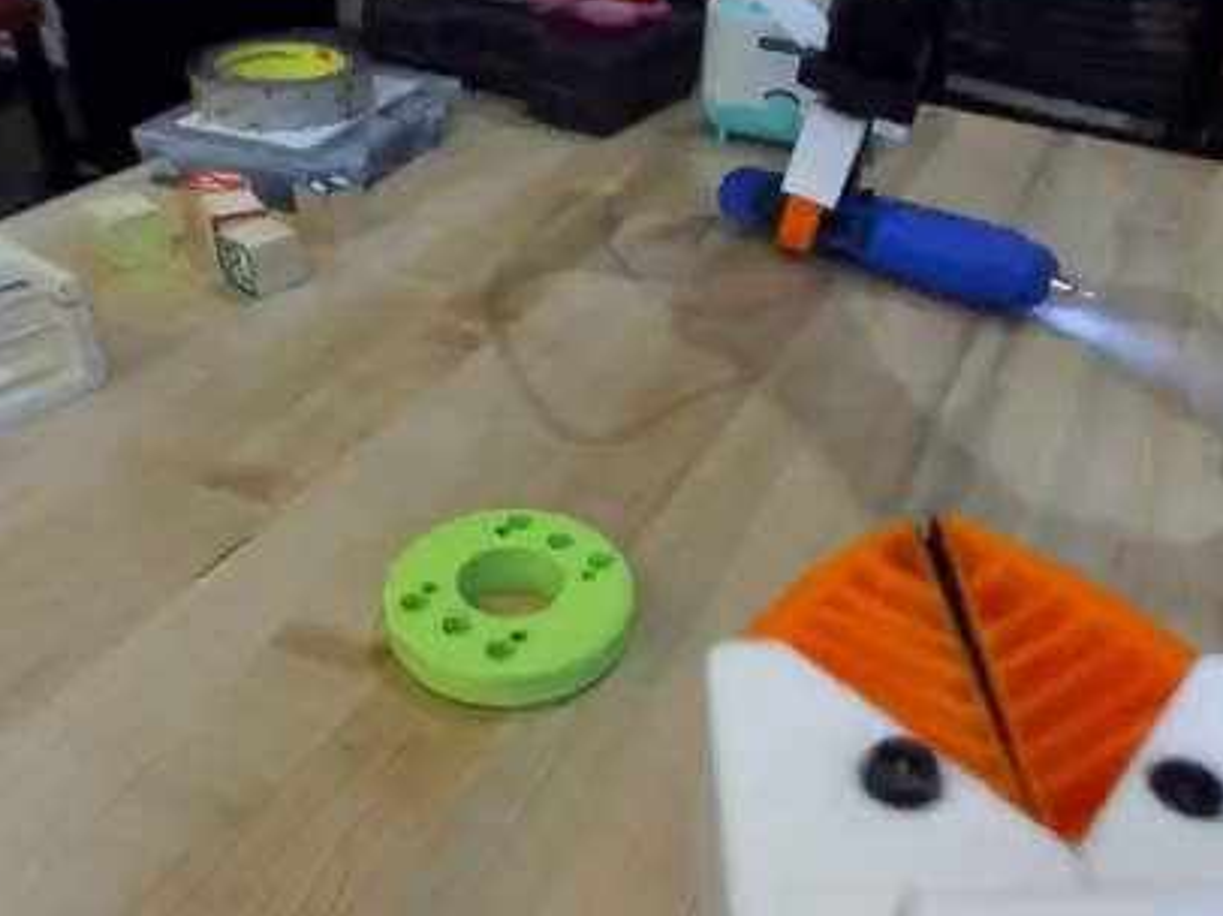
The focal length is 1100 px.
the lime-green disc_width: 8.7 centimetres
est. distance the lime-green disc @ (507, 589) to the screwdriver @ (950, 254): 35.2 centimetres
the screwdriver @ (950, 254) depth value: 62.4 centimetres
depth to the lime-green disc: 41.3 centimetres
